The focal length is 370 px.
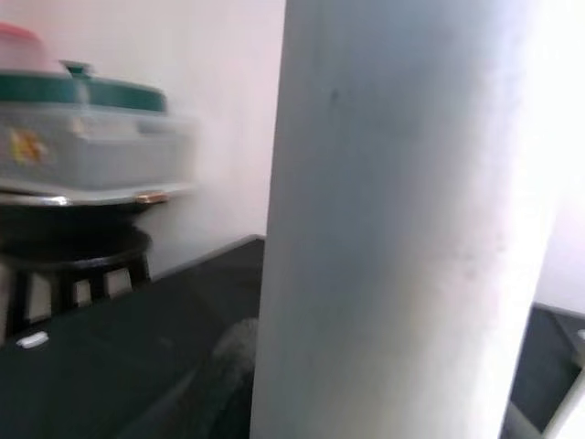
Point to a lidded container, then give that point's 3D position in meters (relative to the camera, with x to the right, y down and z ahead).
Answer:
(91, 147), at (-0.342, -0.115, 0.625)

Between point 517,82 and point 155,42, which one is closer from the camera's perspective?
point 517,82

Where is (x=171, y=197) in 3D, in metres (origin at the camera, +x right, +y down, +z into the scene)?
(-0.251, -0.038, 0.763)

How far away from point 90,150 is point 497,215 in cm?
69.3

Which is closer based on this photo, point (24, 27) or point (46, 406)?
point (46, 406)

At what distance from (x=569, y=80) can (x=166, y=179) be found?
0.790 meters

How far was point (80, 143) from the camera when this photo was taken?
0.617 meters

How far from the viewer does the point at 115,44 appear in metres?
0.790

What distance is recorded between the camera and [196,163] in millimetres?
778

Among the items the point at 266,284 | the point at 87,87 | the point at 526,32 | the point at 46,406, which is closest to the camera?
the point at 526,32

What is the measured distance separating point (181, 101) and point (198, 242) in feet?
1.002

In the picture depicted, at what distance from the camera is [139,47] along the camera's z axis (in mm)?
773

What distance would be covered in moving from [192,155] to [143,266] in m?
0.254

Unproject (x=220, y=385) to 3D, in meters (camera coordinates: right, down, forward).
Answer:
(-0.014, 0.032, 0.070)

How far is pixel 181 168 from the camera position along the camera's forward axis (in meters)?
0.789

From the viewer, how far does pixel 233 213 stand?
2.558 feet

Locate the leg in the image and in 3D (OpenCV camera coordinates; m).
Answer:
[393, 229], at (0.014, 0.002, 0.052)

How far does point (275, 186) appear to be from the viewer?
2.42 inches

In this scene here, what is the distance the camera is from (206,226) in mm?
815
